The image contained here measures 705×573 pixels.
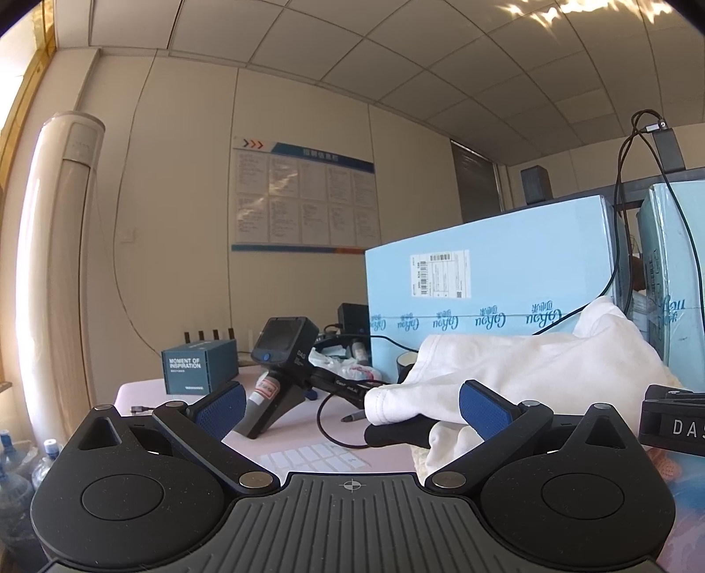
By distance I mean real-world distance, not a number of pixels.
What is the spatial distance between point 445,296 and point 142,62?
2456mm

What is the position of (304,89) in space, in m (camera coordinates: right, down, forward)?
(-0.400, -1.701, 2.190)

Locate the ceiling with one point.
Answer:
[547,13]

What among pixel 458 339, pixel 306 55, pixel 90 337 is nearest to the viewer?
pixel 458 339

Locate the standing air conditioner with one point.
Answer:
(57, 246)

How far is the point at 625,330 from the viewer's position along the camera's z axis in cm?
20.5

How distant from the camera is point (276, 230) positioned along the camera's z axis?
2.053m

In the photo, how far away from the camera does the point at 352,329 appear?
73.0 cm

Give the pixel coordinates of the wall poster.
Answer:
(304, 198)

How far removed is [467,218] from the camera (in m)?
3.308

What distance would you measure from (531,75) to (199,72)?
258.4 cm

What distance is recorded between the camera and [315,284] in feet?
7.257

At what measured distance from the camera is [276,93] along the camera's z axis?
2052 mm

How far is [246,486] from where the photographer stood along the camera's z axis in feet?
0.197

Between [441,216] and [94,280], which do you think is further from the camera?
[441,216]

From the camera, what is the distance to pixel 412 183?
2819 mm

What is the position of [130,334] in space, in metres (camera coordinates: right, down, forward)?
(-1.227, 0.162, 1.499)

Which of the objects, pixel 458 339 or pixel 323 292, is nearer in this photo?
pixel 458 339

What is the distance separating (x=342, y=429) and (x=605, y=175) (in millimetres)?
4235

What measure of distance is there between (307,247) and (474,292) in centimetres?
182.1
